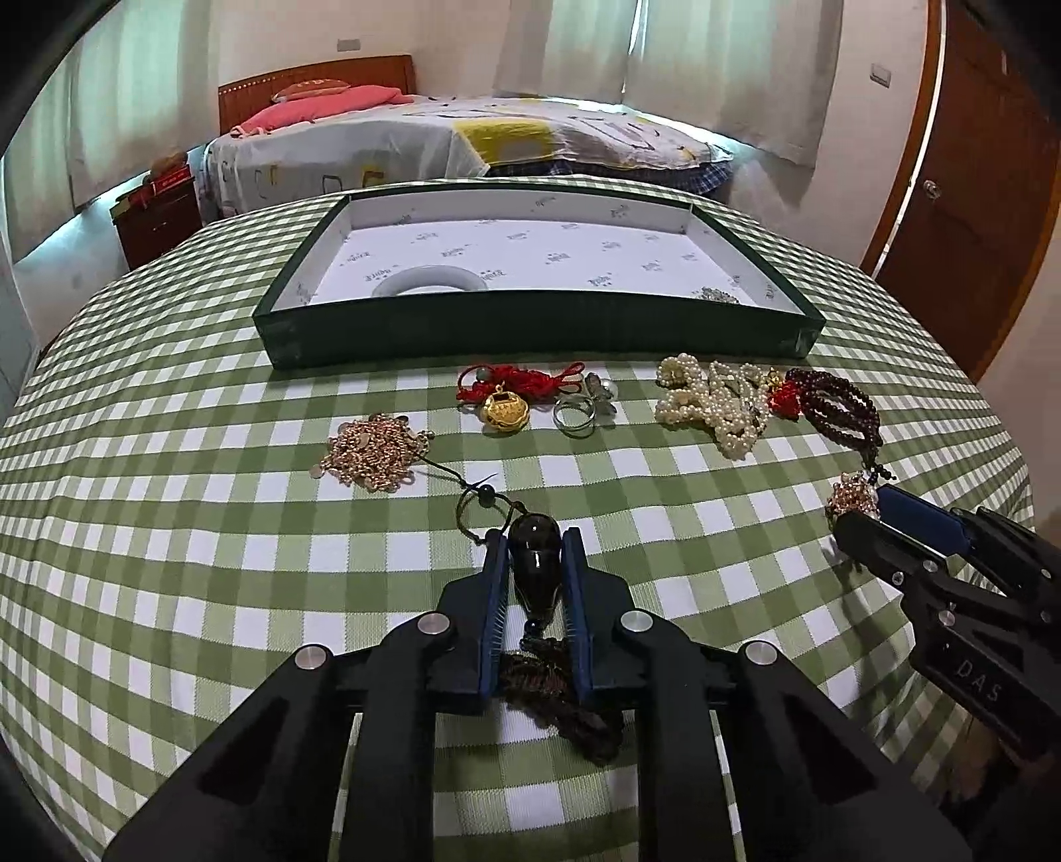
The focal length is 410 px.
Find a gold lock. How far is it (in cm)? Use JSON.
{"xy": [504, 408], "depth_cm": 16.2}
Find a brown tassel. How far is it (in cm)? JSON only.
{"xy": [564, 697], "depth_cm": 9.5}
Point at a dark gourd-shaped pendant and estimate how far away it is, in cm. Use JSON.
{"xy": [534, 571], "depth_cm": 11.4}
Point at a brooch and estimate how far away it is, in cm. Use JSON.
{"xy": [853, 498], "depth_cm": 14.4}
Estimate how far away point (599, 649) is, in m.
0.07
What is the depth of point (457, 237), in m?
0.29
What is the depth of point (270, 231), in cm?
31.2
